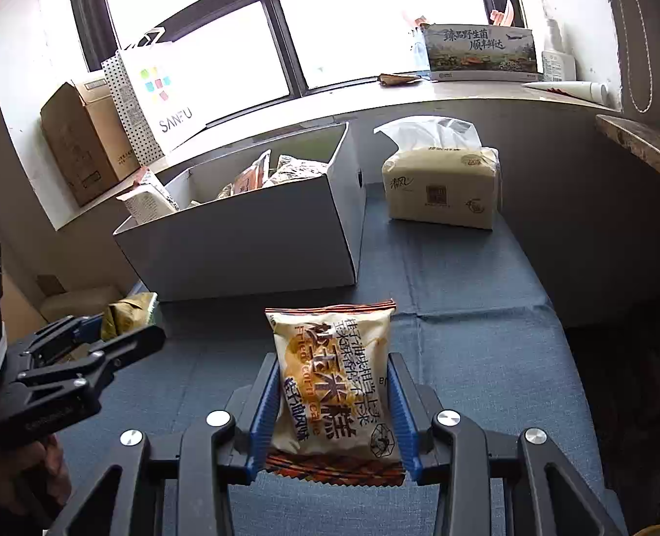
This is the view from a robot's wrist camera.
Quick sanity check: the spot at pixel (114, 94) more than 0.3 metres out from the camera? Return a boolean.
True
